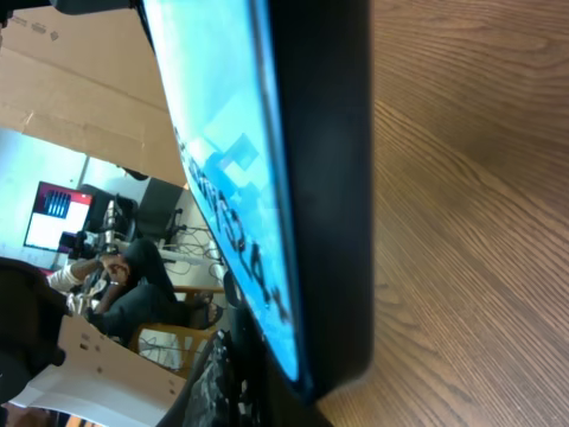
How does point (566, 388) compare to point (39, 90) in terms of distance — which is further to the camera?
point (39, 90)

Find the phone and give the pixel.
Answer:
[320, 178]

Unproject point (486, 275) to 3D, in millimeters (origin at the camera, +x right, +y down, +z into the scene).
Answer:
(181, 56, 359)

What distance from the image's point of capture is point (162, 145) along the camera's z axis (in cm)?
78.2

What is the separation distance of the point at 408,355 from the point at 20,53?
757 millimetres

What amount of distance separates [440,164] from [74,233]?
2.86 metres

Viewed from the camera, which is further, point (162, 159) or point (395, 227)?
point (162, 159)

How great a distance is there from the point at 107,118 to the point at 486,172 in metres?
0.65

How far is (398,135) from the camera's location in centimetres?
49.9

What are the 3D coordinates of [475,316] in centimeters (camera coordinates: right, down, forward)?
(17.1, 9.2, 35.8)

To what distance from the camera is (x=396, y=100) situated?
52.1 cm

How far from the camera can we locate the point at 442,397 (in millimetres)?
362

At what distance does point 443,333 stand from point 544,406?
94mm

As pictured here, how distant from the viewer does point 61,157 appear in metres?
3.16

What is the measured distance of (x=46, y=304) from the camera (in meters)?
0.30

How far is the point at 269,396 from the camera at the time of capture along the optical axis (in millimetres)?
64

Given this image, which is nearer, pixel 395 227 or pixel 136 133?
pixel 395 227

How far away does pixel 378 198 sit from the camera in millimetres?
501
